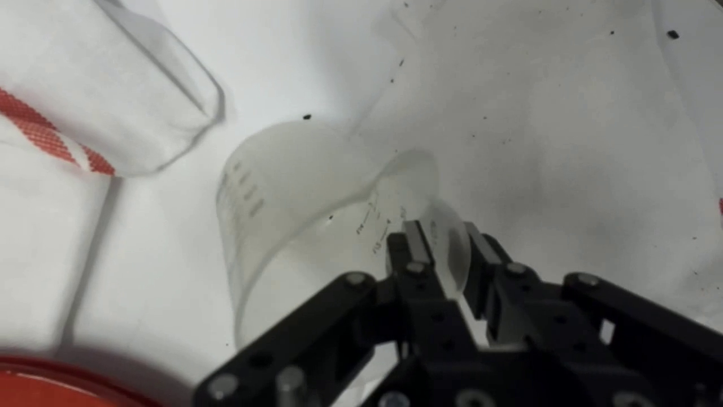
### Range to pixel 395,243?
About 15.1 centimetres.

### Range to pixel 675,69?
About 21.1 centimetres.

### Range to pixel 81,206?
About 18.9 centimetres.

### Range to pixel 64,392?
About 19.5 centimetres.

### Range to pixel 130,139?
About 19.2 centimetres.

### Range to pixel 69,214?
About 19.0 centimetres.

